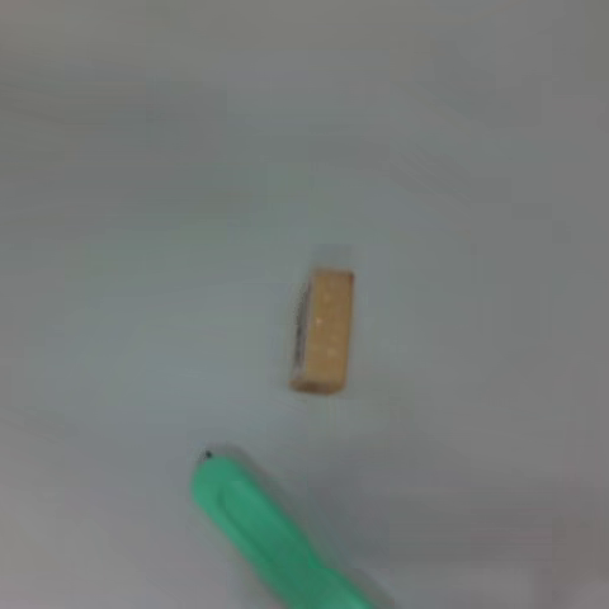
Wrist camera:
Report the longest visible dimension of the tan eraser. [cm] Roughly is fine. Answer: 3 centimetres
What's the z-distance of the slim green art knife from the camera, in cm? Roughly is fine. Answer: 20 centimetres
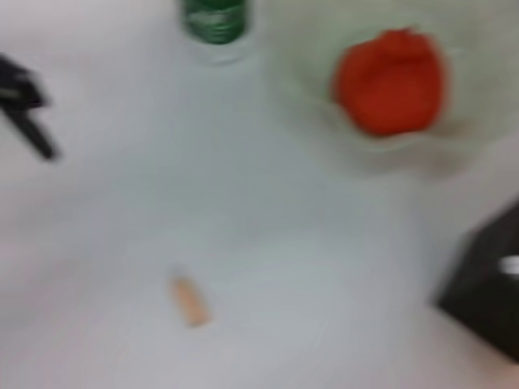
Report the longest visible dimension of the eraser. [cm] Roughly is fine. Answer: 4 centimetres
What's the z-distance of the eraser from the camera, in cm? Roughly is fine. Answer: 35 centimetres
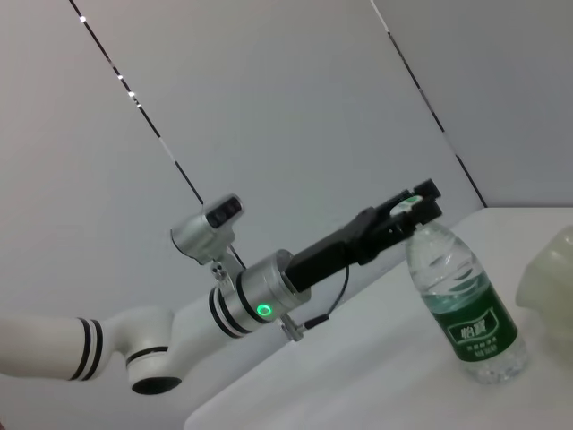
Report the longest visible dimension of the bottle. [cm] Roughly is fine. Answer: 15 centimetres
What's the z-distance of the bottle from the camera, in cm? Roughly is fine. Answer: 47 centimetres
